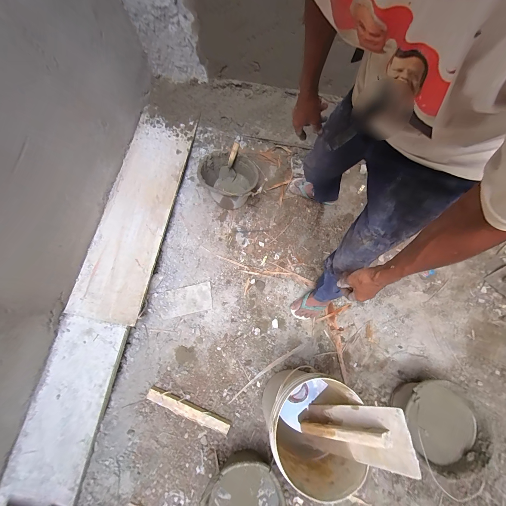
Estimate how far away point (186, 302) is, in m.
1.226
